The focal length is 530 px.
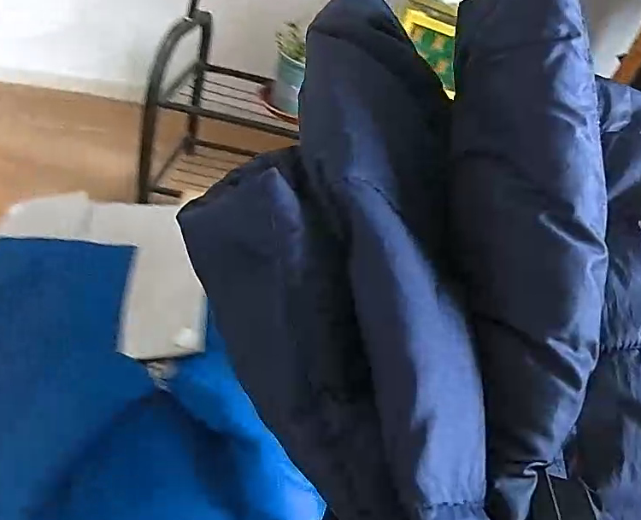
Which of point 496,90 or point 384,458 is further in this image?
point 496,90

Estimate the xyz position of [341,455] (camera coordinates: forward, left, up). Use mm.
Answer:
(88, -3, -34)

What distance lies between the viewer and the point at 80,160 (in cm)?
117.8

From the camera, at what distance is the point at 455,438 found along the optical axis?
7.8 cm

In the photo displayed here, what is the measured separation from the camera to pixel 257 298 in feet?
0.328

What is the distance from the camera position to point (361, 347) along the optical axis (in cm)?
9.3

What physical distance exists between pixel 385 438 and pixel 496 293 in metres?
0.035

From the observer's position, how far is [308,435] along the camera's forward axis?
0.300 feet

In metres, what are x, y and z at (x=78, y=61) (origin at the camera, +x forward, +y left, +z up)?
(1.362, 0.742, 0.579)

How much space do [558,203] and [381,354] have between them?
0.045m

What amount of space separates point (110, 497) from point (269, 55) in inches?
46.20

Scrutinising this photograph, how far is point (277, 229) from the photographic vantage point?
9.8 centimetres

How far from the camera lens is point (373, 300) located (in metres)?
0.090

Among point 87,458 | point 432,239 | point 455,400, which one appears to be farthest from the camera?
point 87,458

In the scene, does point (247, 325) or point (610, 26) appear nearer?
point (247, 325)

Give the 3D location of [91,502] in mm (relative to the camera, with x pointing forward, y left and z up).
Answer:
(245, 131, -123)

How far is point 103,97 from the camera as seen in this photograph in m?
1.426

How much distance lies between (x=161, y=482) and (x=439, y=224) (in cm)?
23.0

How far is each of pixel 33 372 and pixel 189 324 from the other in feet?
0.347

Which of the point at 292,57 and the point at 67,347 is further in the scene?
the point at 292,57

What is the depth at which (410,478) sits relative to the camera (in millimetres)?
76

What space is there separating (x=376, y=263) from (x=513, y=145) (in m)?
0.039

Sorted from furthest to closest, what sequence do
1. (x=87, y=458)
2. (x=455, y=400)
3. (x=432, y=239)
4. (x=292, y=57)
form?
(x=292, y=57)
(x=87, y=458)
(x=432, y=239)
(x=455, y=400)
